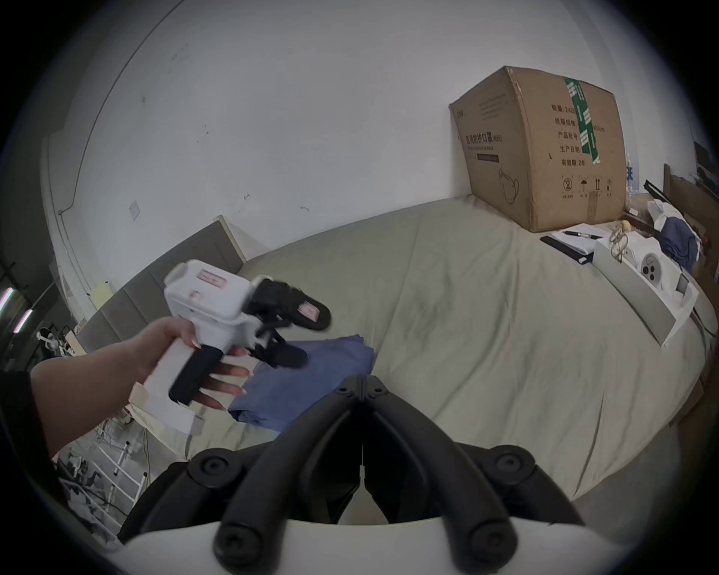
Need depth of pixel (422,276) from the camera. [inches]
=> 19.4 in
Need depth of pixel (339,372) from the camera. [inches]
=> 12.7 in
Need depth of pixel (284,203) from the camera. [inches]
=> 45.0 in
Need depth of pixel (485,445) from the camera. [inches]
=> 6.8 in
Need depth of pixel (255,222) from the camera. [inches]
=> 48.2 in
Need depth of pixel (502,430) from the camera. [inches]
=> 7.0 in
